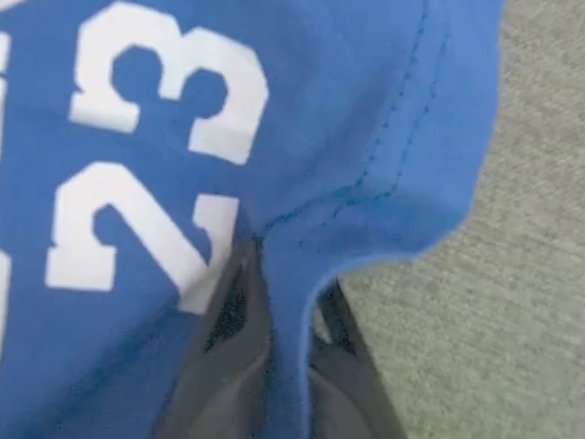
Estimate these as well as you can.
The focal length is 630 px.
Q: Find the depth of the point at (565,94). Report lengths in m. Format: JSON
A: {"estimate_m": 0.109}
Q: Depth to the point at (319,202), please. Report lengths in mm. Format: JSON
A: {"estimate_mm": 90}
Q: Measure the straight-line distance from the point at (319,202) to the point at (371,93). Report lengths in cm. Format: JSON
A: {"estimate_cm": 1.7}
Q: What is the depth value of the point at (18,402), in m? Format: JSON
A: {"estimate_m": 0.088}
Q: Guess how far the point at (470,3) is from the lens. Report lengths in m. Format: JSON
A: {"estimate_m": 0.097}
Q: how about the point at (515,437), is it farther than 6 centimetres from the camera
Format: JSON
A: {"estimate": true}
